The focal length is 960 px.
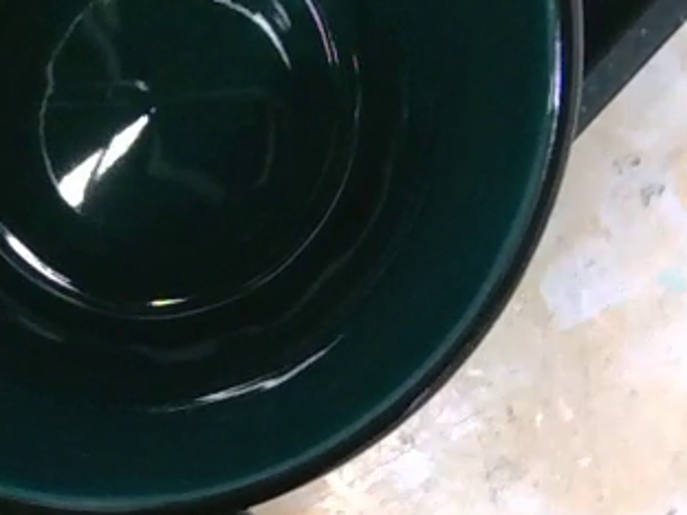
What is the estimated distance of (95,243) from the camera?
15.5 centimetres

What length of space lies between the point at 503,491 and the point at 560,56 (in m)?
0.113

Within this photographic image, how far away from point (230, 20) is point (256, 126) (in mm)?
17

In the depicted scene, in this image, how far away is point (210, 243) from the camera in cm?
15.8

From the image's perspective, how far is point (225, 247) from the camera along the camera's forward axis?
0.158 m

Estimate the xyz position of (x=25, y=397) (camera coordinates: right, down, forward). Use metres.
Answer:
(-0.040, 0.017, 0.115)

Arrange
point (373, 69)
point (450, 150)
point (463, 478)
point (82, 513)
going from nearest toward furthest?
1. point (82, 513)
2. point (450, 150)
3. point (373, 69)
4. point (463, 478)

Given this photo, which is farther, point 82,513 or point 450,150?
point 450,150

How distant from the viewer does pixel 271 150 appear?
0.158 m

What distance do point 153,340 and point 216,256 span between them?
19 millimetres

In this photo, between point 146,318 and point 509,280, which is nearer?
point 509,280

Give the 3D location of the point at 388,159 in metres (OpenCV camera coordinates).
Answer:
(0.006, -0.014, 0.144)

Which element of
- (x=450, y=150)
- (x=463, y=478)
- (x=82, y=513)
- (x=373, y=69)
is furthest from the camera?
(x=463, y=478)

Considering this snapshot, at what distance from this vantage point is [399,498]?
0.186m

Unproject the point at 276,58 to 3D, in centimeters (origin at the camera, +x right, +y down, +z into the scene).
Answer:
(-1.1, -3.2, 15.7)

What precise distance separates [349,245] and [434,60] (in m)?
0.034

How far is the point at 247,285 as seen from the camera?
0.158 metres

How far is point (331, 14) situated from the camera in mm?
151

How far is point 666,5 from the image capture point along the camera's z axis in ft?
0.520

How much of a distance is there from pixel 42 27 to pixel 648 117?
4.17 inches

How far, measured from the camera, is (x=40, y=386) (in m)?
0.121

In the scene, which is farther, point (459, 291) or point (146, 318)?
point (146, 318)

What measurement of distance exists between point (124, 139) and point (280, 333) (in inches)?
1.71
